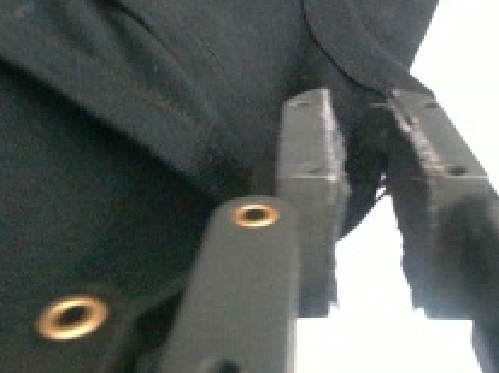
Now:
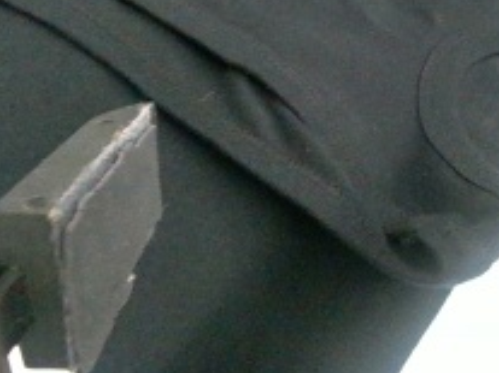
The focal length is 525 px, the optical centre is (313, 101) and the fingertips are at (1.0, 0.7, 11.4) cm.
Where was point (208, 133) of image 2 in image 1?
[17, 57]
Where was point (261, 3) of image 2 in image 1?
out of view
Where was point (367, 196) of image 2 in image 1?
[237, 117]
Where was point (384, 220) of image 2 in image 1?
[257, 148]
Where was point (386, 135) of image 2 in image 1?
[265, 39]
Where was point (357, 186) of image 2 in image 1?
[223, 106]
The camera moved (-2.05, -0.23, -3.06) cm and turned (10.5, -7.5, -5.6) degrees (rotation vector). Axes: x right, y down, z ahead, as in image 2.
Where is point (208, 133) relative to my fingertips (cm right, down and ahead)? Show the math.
In image 1: (17, 57)
Lens distortion: small
With the camera's turn undone = (17, 57) rotated by (-10.5, 7.5, 5.6) degrees = (103, 130)
Parallax in x = 103 − 208 = -105 px
Pixels from centre = 103 − 313 = -210 px
Depth = (focal length × move right − pixels from centre × move ahead) ÷ parallax = (525 × (-2.05) − (-210) × (-3.06)) ÷ (-105) = (-1076.25 − 642.6) ÷ (-105) = -1718.85 ÷ (-105) = 16.4 cm
Right of the camera = (x − centre x) × depth ÷ focal length = (208 − 313) × 16.4 ÷ 525 = -3.3 cm
Down from the camera = (y − centre y) × depth ÷ focal length = (133 − 101) × 16.4 ÷ 525 = 1.0 cm
From the fingertips = (right, down, depth) − fingertips = (-3.3, 1.0, 16.4) − (1.0, 0.7, 11.4) = (-4.3, 0.3, 5.0) cm
Between the fingers? no
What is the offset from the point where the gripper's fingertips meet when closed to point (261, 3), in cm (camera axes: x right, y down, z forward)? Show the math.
In image 1: out of view, so can't triangulate
Estimated depth ≈ 21.6 cm
Right of the camera = (x − centre x) × depth ÷ focal length = (261 − 313) × 21.6 ÷ 525 = -2.1 cm
Down from the camera = (y − centre y) × depth ÷ focal length = (3 − 101) × 21.6 ÷ 525 = -4.0 cm
From the fingertips = (right, down, depth) − fingertips = (-2.1, -4.0, 21.6) − (1.0, 0.7, 11.4) = (-3.1, -4.7, 10.2) cm
Between the fingers? no
